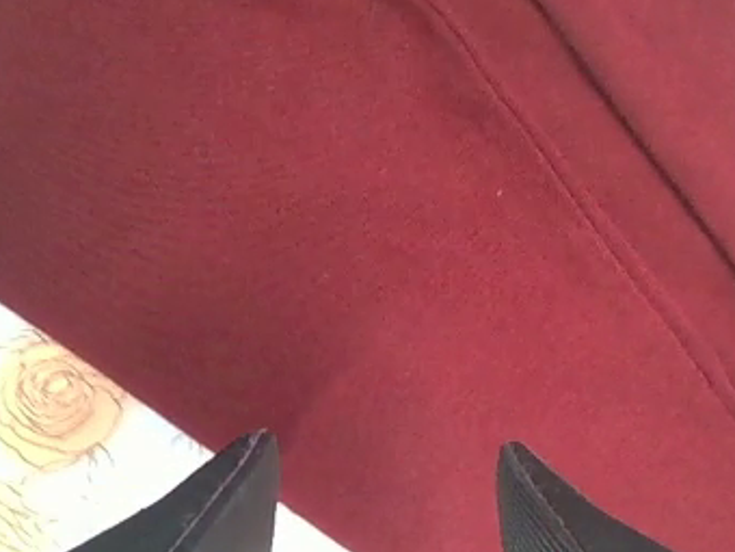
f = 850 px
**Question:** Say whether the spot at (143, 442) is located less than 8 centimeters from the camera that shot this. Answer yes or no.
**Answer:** No

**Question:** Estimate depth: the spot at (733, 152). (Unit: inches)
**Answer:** The depth is 8.1 inches.

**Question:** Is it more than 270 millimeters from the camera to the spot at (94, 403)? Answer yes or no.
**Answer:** No

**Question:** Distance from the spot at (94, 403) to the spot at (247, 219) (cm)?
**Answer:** I'd say 4.8 centimeters.

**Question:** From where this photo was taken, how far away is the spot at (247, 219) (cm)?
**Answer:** Roughly 17.2 centimeters from the viewpoint.

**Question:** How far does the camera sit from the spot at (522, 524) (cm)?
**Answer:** Depth: 11.3 centimeters.

